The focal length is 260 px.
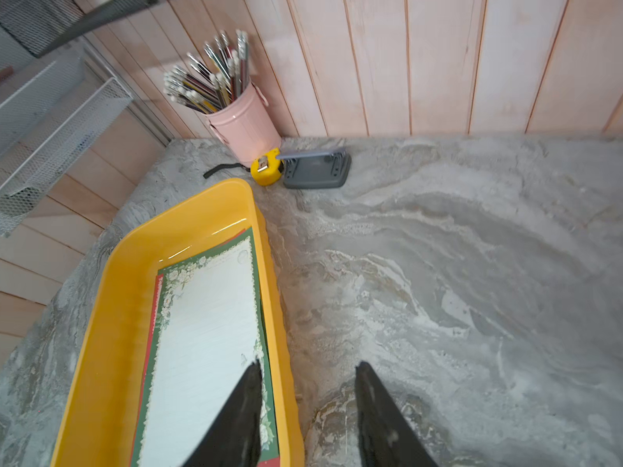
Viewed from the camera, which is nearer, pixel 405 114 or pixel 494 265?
pixel 494 265

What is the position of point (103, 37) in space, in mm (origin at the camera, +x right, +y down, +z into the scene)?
(-413, -365, 512)

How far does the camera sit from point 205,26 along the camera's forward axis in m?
0.419

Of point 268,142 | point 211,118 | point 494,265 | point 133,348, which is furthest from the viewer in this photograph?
point 268,142

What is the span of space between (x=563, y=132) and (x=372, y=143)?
22.5 cm

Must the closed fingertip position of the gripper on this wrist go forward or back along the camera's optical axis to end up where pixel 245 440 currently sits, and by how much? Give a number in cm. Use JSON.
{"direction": "back", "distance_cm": 3.3}

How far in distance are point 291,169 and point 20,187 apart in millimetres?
461

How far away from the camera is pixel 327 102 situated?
42.5 cm

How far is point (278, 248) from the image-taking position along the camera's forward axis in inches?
14.70

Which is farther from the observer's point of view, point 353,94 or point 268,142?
point 268,142

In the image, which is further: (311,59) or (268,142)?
(268,142)

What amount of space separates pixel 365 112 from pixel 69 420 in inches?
19.79

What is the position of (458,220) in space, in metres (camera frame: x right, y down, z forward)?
(0.168, -0.015, 0.297)

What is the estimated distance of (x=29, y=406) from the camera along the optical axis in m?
0.389

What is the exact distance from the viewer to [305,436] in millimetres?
248

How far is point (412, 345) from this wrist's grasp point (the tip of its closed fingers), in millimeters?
192

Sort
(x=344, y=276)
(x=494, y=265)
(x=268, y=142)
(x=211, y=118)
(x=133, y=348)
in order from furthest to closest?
(x=268, y=142), (x=211, y=118), (x=133, y=348), (x=344, y=276), (x=494, y=265)

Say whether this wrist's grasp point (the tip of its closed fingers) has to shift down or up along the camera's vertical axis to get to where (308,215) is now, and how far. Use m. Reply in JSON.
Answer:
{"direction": "up", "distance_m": 0.074}

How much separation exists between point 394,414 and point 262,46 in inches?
18.09

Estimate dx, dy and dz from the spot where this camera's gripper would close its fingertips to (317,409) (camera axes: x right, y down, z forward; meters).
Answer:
(0.006, 0.110, 0.160)

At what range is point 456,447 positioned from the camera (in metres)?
0.208

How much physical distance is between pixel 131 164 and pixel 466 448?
0.778 meters

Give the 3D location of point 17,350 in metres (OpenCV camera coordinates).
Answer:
(-0.535, 0.200, 0.474)

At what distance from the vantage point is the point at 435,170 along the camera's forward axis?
34.2 centimetres

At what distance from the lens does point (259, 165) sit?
0.450 metres

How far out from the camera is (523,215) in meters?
0.274

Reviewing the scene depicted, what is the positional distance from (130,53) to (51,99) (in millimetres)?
165
